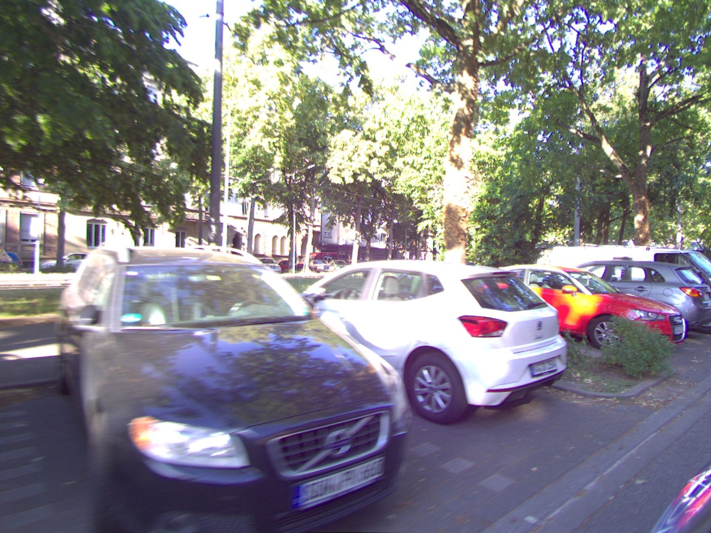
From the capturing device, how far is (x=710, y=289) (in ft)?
30.2

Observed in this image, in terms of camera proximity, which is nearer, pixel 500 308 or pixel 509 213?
pixel 500 308

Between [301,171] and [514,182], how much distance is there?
19.4 m

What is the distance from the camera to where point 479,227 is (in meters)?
30.0

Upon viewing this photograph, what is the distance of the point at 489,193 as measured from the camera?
27133 millimetres

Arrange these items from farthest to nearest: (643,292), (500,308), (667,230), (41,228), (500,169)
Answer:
(667,230), (41,228), (500,169), (643,292), (500,308)

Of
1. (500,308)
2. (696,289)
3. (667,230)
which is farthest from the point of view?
(667,230)

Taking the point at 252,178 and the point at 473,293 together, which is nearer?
the point at 473,293

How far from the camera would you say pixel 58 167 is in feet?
33.6

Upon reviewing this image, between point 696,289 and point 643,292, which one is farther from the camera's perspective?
point 696,289

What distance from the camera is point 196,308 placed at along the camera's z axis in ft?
10.2

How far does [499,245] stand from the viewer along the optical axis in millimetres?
28974

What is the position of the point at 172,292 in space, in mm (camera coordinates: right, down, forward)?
(-1346, 187, 3228)

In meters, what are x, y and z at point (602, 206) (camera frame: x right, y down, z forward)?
(14.86, -3.48, 26.76)

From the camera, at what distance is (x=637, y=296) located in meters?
7.71

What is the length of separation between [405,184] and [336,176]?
190 inches

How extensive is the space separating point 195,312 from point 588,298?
26.1 ft

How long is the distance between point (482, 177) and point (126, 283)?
3001 centimetres

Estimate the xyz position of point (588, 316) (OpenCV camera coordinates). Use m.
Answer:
(4.14, 0.86, 7.93)

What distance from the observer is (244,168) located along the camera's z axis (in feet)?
92.2

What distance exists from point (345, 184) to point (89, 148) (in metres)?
23.9

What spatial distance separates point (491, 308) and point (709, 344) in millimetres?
7148

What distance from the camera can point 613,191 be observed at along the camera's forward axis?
25.2 metres
